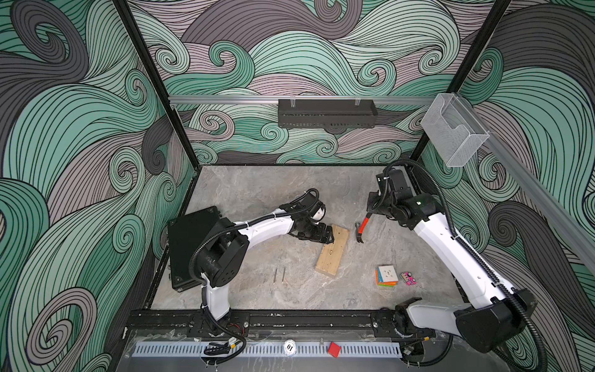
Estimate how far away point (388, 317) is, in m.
0.762
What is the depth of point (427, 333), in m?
0.730
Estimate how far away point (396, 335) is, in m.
0.729
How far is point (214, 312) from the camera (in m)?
0.603
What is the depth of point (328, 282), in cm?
84.3
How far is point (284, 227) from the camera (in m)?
0.616
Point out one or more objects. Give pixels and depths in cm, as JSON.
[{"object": "black base rail", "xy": [373, 322], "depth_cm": 74.9}, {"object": "small pink toy", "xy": [407, 276], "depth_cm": 83.0}, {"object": "colourful puzzle cube", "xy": [385, 276], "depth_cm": 80.3}]
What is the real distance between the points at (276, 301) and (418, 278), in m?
0.536
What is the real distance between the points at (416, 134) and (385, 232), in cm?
53.1
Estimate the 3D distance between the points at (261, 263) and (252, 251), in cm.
6.1
